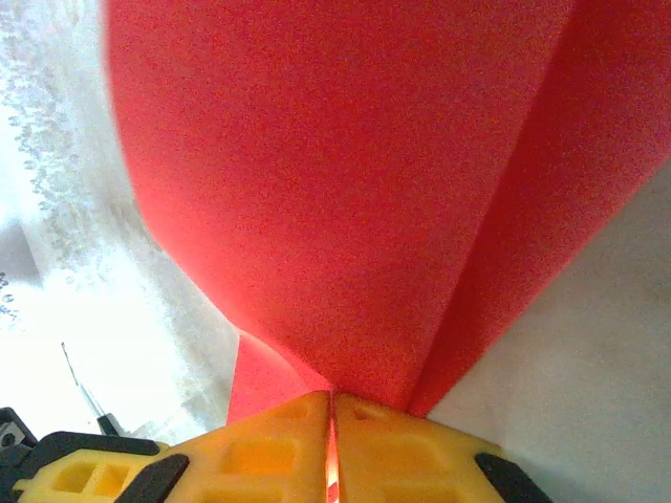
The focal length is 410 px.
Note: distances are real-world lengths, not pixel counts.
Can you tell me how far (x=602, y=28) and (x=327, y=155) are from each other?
42 mm

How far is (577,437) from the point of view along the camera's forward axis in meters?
0.054

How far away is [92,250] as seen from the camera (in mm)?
251

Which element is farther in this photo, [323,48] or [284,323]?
[284,323]

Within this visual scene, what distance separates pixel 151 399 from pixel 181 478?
23.0cm

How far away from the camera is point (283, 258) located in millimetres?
90

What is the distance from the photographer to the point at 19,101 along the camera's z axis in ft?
0.921

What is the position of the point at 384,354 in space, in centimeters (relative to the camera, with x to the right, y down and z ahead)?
(0.9, 1.8, 7.7)

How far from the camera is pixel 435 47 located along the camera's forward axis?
0.051 metres

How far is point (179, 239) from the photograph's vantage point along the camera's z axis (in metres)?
0.133

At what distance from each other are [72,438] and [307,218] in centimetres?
12.7

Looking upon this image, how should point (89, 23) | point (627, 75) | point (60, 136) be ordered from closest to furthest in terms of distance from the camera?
point (627, 75), point (89, 23), point (60, 136)

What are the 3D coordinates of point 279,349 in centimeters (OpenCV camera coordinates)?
(-1.4, 2.4, 10.5)

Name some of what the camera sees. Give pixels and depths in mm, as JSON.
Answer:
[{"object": "sheet", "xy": [346, 189], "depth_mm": 70}]

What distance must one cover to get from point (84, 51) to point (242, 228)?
11.0 centimetres

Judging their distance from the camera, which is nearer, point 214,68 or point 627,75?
point 627,75

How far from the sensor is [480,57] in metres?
0.048

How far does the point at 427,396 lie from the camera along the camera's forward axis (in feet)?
0.238
